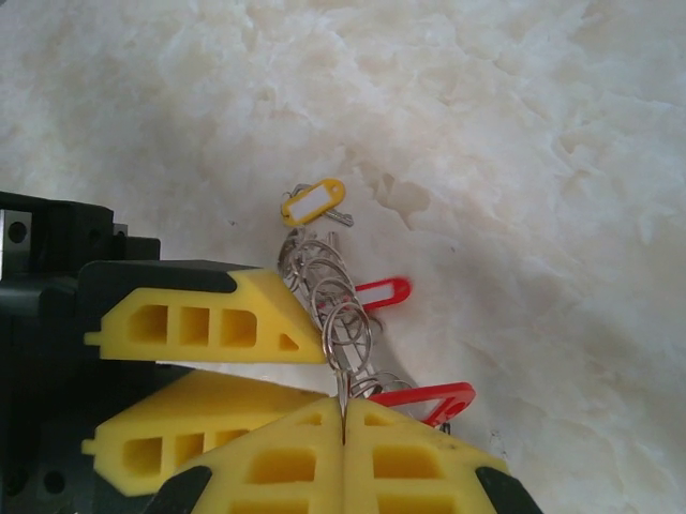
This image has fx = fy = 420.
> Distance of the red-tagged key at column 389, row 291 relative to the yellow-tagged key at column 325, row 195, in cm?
8.6 centimetres
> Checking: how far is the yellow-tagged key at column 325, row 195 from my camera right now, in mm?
299 millimetres
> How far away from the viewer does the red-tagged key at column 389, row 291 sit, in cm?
26.2 centimetres
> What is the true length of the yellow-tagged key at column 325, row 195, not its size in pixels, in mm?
49 millimetres
